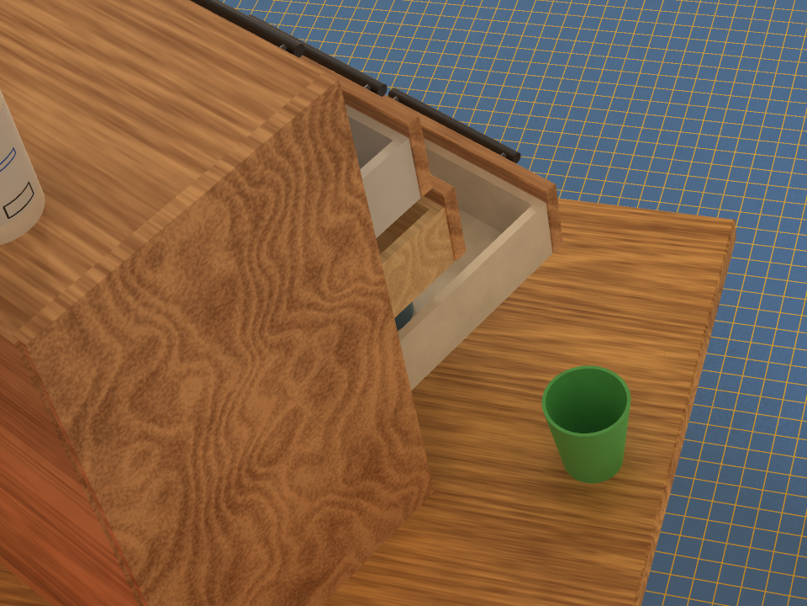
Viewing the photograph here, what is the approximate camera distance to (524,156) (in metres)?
2.824

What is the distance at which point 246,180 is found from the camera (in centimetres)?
118.8

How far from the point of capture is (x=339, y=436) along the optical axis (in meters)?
1.409

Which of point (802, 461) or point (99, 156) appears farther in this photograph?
point (802, 461)

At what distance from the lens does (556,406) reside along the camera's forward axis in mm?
1532

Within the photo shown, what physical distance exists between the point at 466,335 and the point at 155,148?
0.412 m

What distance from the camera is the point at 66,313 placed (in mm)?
1116

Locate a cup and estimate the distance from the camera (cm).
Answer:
(587,412), 155.4 cm

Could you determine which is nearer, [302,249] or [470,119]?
[302,249]

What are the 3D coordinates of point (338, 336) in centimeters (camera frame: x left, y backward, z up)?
(4.7, -134.7, -2.4)

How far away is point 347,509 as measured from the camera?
146.7cm

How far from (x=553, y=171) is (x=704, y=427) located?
526mm

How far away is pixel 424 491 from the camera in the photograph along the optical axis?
1547 mm

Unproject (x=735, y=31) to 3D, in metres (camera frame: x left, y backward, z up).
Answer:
(-0.520, -2.936, 0.425)

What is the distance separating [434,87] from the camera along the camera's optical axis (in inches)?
116.24

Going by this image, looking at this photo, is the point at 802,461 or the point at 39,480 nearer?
the point at 39,480

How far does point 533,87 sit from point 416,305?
4.652 feet

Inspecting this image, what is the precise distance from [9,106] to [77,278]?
0.173m
